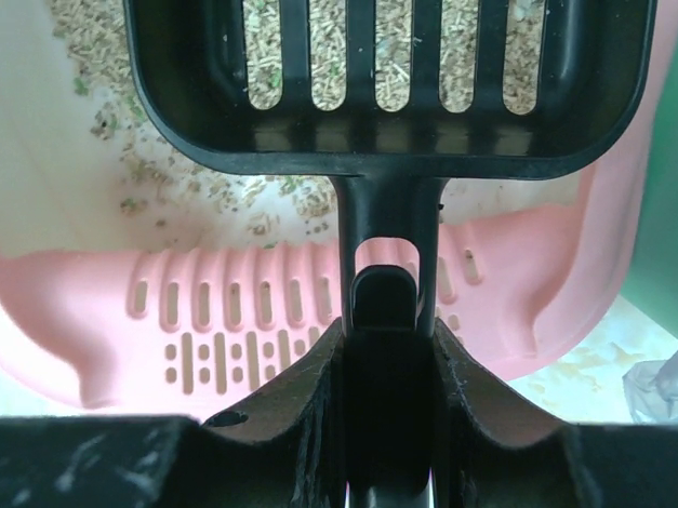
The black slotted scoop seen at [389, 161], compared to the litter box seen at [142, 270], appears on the right side in the image.
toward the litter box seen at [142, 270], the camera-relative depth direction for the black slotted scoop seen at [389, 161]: farther
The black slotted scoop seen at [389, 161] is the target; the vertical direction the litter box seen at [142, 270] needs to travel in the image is up.
